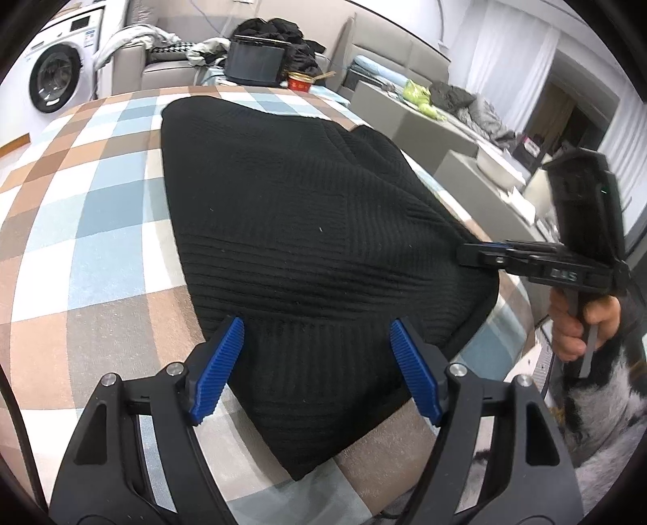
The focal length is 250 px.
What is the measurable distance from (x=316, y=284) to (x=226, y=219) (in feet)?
0.23

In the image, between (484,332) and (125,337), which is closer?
(125,337)

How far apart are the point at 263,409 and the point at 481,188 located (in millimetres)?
462

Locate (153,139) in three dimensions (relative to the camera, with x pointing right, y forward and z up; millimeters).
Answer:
(-187, 225, 136)

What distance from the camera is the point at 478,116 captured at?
1791 mm

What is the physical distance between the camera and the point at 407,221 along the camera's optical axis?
0.654 feet

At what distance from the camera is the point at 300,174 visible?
0.20 m

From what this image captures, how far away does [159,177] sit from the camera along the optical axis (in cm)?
18.6

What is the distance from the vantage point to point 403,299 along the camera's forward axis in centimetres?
14.9

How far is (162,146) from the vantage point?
0.20 metres

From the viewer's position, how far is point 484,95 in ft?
8.40

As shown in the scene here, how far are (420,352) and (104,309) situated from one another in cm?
16.0

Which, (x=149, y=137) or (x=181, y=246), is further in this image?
(x=149, y=137)

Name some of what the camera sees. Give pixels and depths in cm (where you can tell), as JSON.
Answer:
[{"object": "black knit garment", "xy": [307, 250], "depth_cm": 15.1}, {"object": "checked tablecloth", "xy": [81, 250]}]

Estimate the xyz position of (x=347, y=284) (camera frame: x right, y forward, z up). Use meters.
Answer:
(0.019, 0.143, -0.017)

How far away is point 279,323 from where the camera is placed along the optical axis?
0.12 m

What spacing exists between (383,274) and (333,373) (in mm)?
72

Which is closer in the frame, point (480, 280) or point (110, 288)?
point (110, 288)
